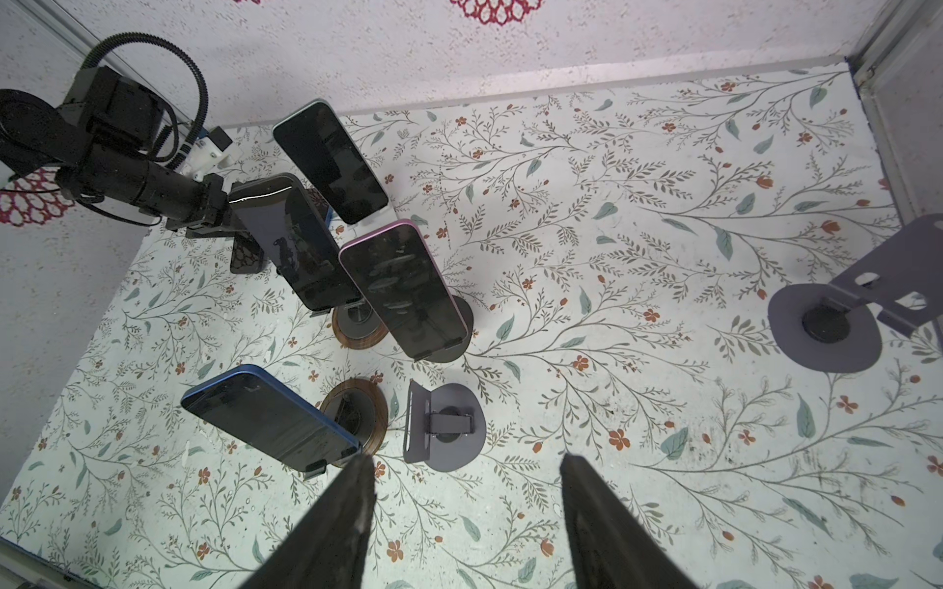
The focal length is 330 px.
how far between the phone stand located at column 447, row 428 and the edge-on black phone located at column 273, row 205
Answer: Around 25.7 centimeters.
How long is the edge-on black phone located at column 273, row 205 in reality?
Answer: Around 14.6 centimeters.
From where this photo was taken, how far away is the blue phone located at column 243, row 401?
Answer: Around 26.4 centimeters.
